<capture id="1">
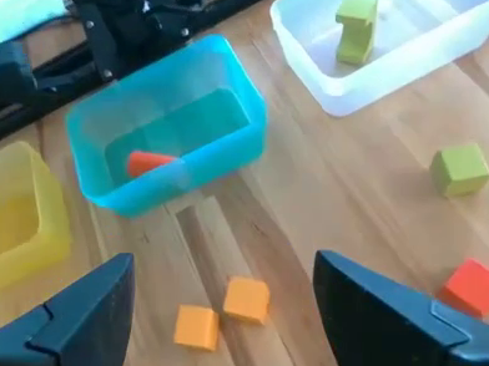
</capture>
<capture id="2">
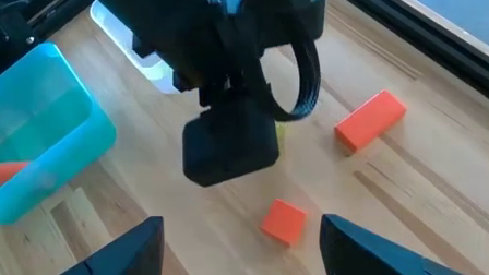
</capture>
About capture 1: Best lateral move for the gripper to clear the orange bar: right.
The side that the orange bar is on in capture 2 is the right.
